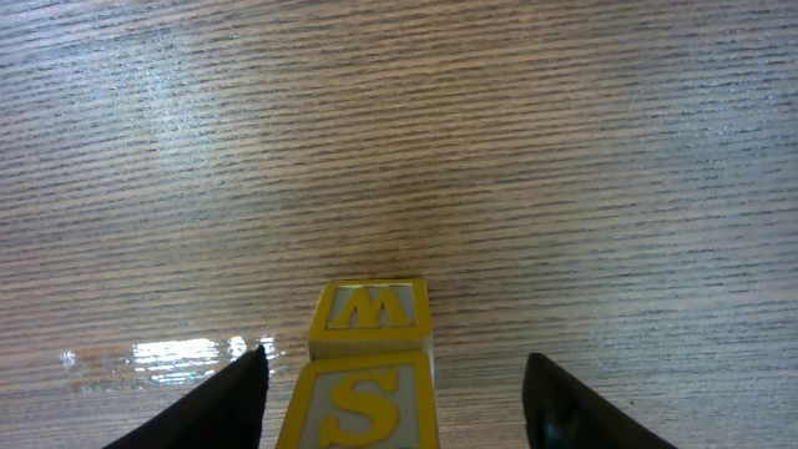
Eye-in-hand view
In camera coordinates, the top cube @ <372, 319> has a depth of 10.3 cm.
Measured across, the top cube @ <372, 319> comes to 3.0 cm.
